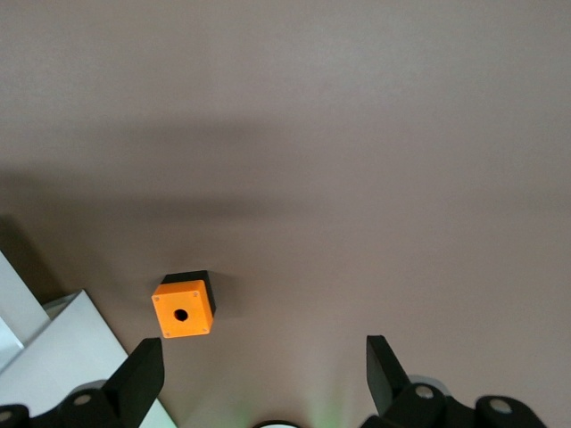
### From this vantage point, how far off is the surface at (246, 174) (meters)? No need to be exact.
The camera is 0.51 m from the surface at (246, 174).

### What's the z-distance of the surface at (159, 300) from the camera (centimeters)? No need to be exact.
It's about 51 cm away.

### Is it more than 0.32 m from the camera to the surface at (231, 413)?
yes

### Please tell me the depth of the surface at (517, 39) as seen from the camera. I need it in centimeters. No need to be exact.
Close to 45 cm.

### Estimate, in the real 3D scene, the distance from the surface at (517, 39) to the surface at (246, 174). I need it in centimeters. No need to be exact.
Approximately 40 cm.

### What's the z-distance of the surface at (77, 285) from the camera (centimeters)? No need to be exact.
The camera is 57 cm from the surface at (77, 285).

